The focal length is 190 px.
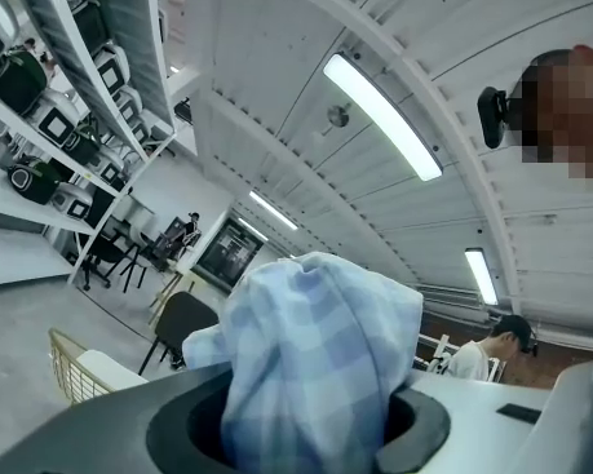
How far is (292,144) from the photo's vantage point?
270.6 cm

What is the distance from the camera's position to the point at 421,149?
4.236ft

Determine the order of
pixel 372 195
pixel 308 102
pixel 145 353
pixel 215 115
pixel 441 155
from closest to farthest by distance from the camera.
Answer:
pixel 145 353
pixel 441 155
pixel 308 102
pixel 372 195
pixel 215 115

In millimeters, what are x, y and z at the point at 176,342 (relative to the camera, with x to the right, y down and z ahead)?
(-812, 682, 1059)

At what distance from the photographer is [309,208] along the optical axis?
4.037m

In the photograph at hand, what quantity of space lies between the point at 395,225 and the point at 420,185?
3.060 feet

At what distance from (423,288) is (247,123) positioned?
14.229 ft

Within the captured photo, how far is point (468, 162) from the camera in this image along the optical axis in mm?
1268

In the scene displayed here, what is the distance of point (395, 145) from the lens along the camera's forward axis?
139.9 centimetres

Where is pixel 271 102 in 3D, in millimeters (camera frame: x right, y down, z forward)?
(-302, -1678, 2229)

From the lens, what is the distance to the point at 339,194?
3.048m

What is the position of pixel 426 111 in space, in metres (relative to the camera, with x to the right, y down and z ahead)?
(1.067, -1.085, 1.341)

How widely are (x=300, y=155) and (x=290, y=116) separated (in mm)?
630

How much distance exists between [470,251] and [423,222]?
793mm

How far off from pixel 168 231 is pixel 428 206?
211.94 inches

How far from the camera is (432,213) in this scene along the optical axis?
216.0 cm

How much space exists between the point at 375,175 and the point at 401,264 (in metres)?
2.018

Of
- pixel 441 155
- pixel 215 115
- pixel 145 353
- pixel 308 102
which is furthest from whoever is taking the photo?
pixel 215 115

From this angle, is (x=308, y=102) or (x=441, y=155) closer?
(x=441, y=155)

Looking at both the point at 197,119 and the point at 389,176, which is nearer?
the point at 389,176

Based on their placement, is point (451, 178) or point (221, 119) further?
point (221, 119)

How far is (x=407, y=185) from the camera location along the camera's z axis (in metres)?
2.101

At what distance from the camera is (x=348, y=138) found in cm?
210.0
